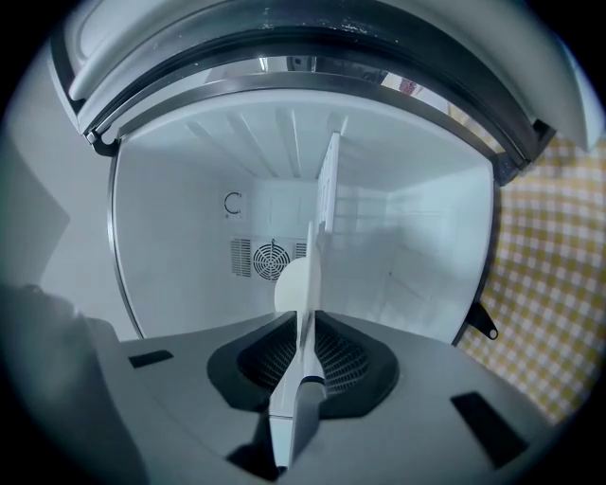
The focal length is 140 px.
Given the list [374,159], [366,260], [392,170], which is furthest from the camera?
[366,260]

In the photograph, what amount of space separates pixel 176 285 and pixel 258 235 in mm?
179

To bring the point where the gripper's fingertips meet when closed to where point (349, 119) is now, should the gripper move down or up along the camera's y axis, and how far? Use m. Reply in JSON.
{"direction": "up", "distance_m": 0.145}

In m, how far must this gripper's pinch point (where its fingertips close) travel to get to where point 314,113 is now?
0.149

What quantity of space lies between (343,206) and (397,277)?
0.586ft

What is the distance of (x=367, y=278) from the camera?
302 millimetres

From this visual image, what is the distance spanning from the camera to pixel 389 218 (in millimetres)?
273

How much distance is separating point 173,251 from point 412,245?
0.394 meters

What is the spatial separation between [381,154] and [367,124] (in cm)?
5.3

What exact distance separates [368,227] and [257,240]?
237 millimetres

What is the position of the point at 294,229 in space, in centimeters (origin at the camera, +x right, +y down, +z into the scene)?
(-1.9, -2.6, 29.0)

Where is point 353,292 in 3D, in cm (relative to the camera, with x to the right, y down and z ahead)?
(11.5, 11.5, 31.0)

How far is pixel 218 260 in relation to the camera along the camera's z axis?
30.1cm

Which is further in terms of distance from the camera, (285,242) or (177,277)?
(285,242)

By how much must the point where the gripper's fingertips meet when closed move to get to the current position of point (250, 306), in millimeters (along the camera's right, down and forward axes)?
(-124, 106, 220)

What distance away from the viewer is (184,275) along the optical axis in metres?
0.205

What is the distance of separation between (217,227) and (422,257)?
39.3 centimetres

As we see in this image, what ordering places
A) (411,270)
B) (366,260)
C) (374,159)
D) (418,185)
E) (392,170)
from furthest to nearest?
1. (366,260)
2. (411,270)
3. (418,185)
4. (392,170)
5. (374,159)

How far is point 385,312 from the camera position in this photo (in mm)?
268

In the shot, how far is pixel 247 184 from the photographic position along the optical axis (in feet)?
0.890

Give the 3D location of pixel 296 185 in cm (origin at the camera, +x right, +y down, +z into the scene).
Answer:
(-1.3, -11.3, 27.2)

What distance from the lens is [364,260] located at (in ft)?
0.974

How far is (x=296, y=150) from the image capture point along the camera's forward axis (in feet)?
0.470

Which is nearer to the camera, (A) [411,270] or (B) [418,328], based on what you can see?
(B) [418,328]

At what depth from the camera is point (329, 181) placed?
0.116 meters

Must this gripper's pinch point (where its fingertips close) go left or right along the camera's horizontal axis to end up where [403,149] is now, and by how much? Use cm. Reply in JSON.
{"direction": "right", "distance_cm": 10.3}

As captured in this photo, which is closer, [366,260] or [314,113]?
[314,113]
